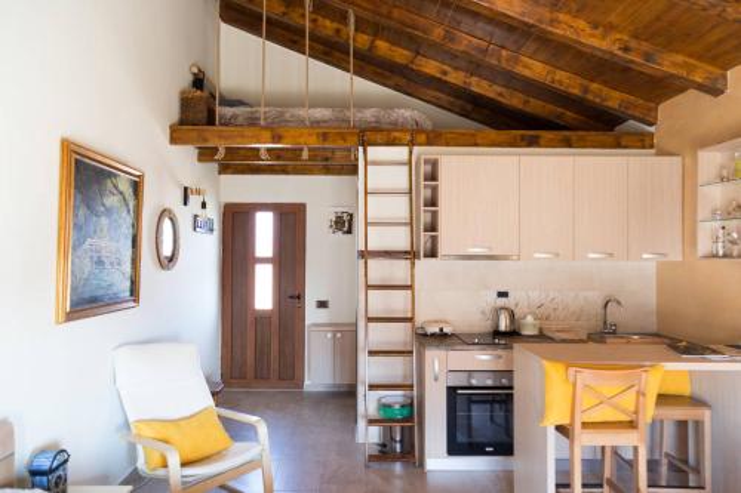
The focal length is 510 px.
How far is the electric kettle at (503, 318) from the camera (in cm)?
425.0
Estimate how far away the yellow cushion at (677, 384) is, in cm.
318.0
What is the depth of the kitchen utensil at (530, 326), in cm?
416.4
